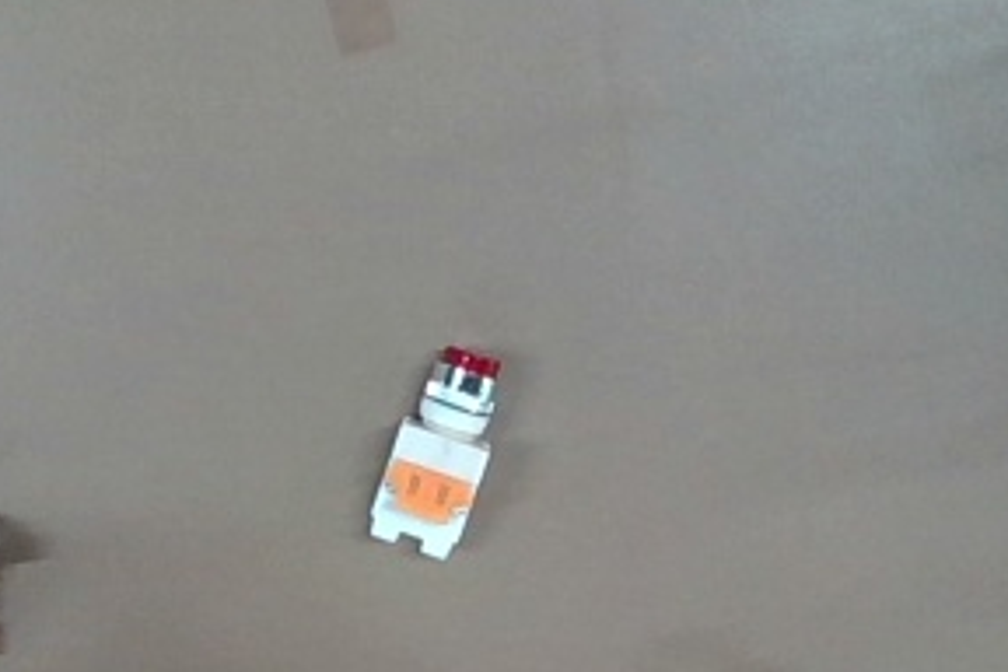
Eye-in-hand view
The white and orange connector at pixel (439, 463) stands 30 millimetres high.
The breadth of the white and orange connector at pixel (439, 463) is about 36 millimetres.
